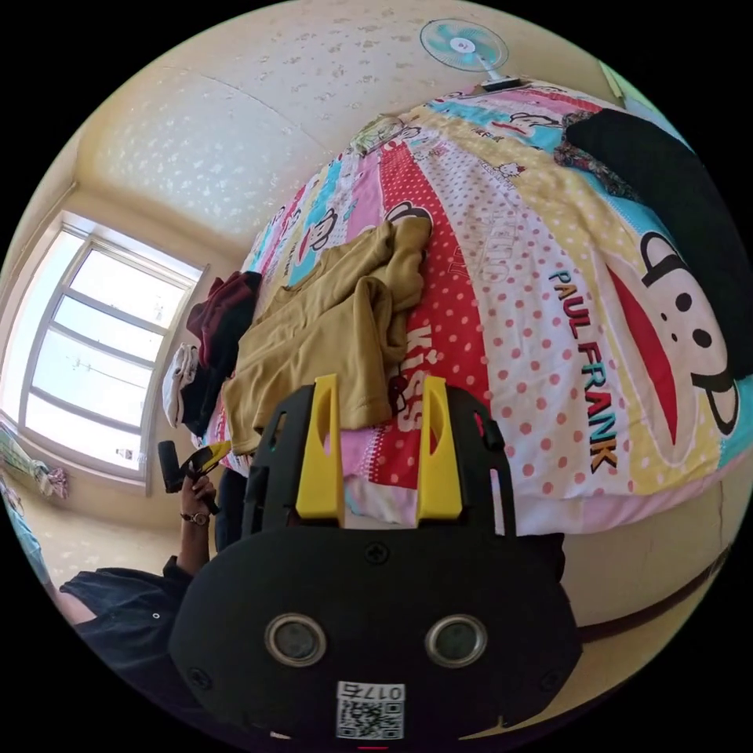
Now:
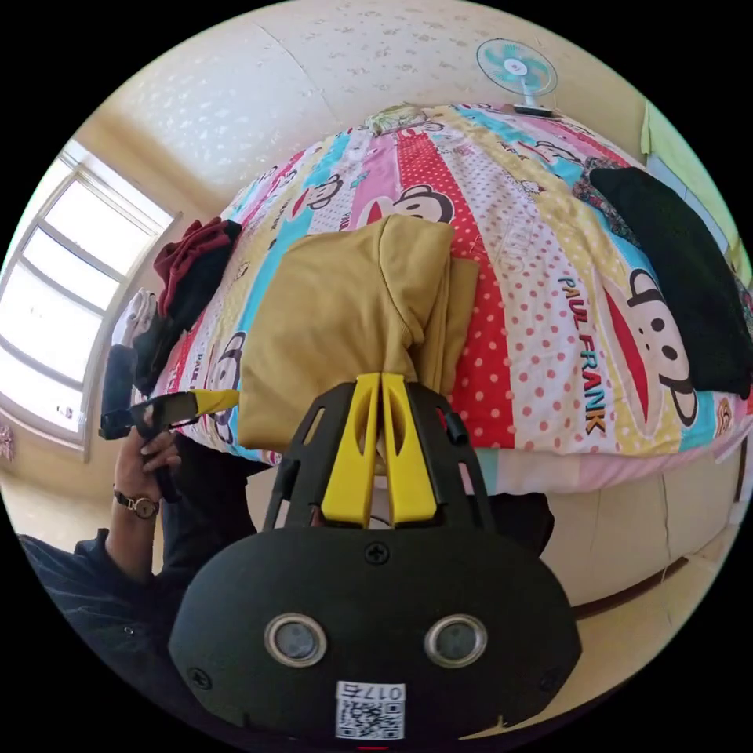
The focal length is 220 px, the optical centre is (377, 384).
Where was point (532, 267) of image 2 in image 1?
[518, 270]
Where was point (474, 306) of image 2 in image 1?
[450, 334]
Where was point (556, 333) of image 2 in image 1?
[548, 349]
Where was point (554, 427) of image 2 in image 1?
[542, 470]
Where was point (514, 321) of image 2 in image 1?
[497, 343]
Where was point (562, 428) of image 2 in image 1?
[555, 470]
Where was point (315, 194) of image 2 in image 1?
[316, 233]
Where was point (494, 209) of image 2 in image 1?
[472, 210]
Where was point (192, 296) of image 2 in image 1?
[227, 348]
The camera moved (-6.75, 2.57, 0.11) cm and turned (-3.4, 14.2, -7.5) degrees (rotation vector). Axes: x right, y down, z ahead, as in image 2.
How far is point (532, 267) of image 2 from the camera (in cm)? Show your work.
Same point in image 1: (518, 270)
Lens distortion: too large to triangulate
Estimated depth ≈ 18.0 cm
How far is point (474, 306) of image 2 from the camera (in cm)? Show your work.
Same point in image 1: (450, 334)
Lens distortion: too large to triangulate
Estimated depth ≈ 18.7 cm
